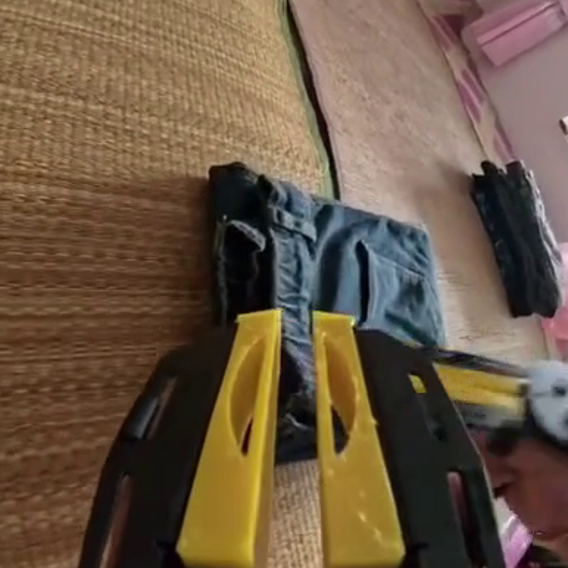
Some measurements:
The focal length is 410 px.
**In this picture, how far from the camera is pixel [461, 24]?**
1.870 m

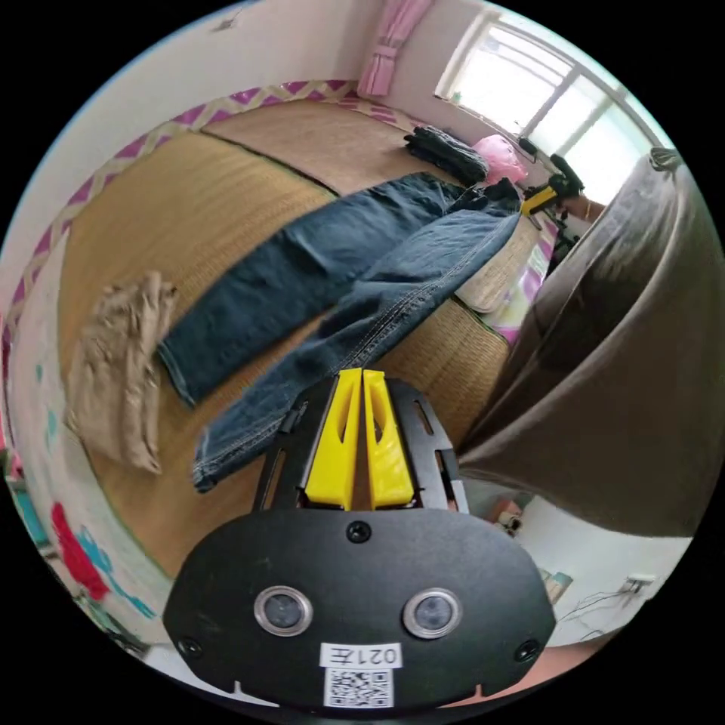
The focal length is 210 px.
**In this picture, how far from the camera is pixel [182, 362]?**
0.294 m

